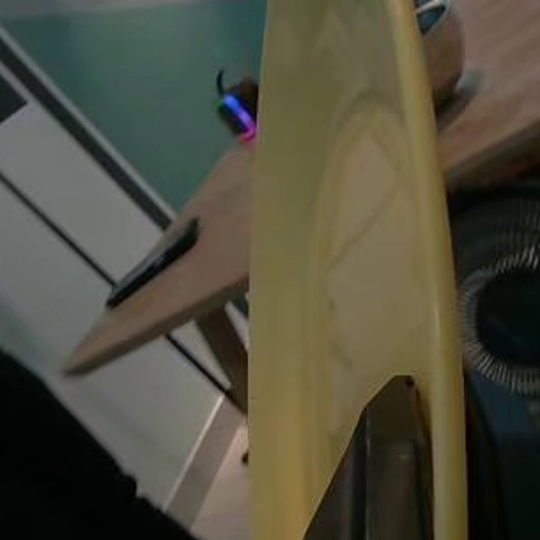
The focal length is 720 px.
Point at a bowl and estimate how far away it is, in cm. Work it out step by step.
Location: (448, 68)
Edges: (434, 1), (453, 93)
Size in pixels = √((453 - 434)² + (93 - 1)²) = 94 px
Real size ≈ 8.3 cm
Distance = focal length · real size / size in pixels = 720 · 8.3 / 94 = 63.6 cm
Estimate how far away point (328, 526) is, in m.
0.076
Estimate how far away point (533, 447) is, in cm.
8.3
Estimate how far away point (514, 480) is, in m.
0.076
